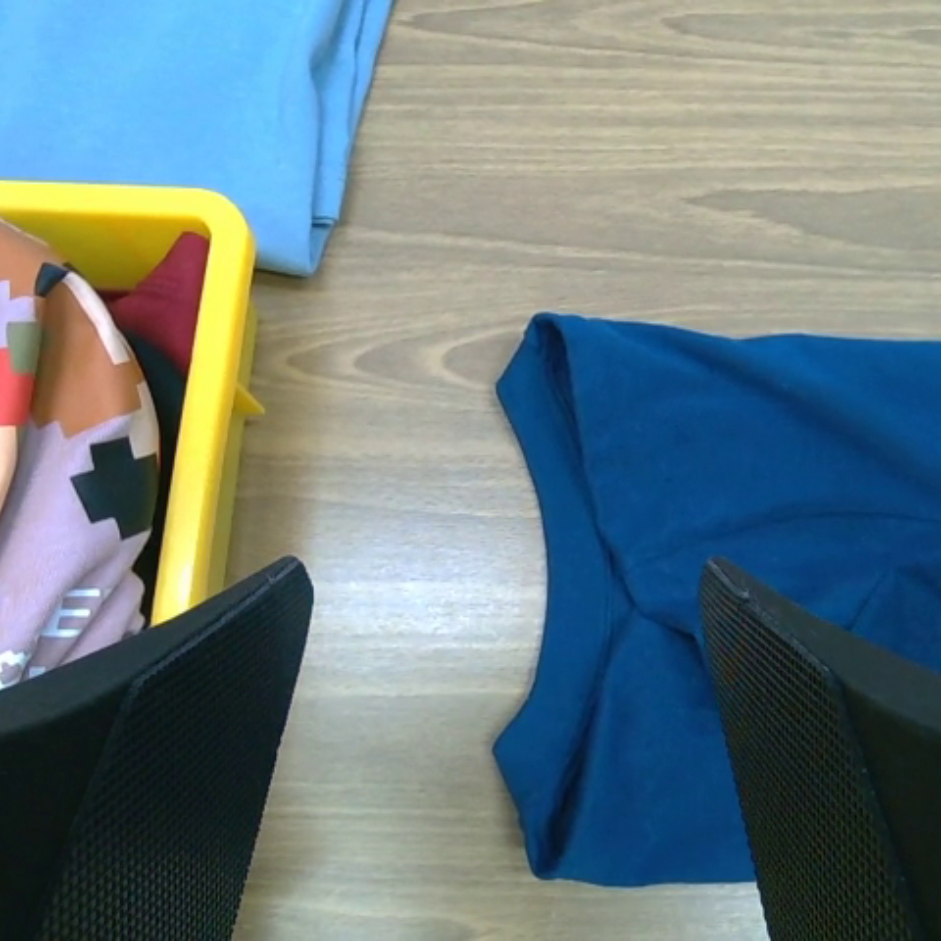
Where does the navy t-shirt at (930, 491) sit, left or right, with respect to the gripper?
right
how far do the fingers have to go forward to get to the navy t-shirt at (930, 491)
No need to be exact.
approx. 4 inches
